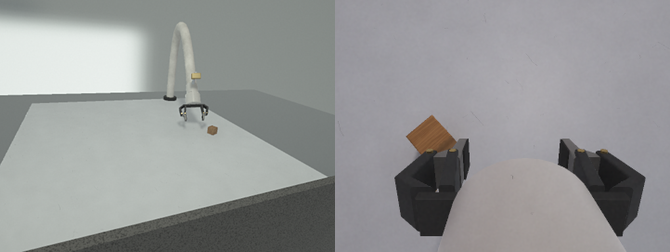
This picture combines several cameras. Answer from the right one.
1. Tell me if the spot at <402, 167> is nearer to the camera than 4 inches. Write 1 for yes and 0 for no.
0
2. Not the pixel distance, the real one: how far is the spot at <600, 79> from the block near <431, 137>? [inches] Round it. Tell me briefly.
Approximately 8 inches.
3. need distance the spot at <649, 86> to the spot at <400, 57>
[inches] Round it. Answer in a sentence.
I'd say 12 inches.
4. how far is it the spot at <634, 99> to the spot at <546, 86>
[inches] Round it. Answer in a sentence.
The distance is about 4 inches.
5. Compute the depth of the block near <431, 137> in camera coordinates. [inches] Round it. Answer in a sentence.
I'd say 8 inches.
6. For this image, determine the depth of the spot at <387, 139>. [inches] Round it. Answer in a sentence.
It's about 10 inches away.
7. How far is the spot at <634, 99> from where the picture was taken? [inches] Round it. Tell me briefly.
Roughly 10 inches.
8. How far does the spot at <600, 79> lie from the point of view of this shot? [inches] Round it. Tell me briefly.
About 10 inches from the camera.
